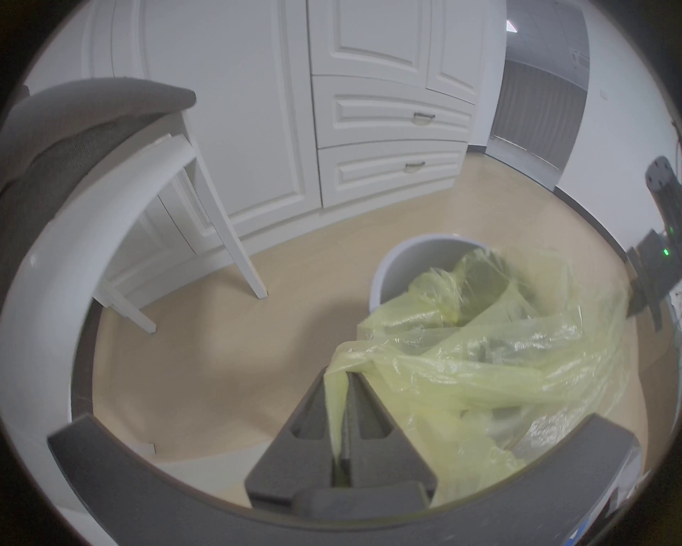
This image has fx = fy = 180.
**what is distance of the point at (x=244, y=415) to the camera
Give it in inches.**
11.0 in

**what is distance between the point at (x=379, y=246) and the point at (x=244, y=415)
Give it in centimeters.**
55.7 cm

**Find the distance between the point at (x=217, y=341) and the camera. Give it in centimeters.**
37.7 cm

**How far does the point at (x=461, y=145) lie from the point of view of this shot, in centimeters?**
66.3 cm

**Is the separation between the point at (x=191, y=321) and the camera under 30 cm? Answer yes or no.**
no

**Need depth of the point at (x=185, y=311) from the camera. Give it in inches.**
16.6 in

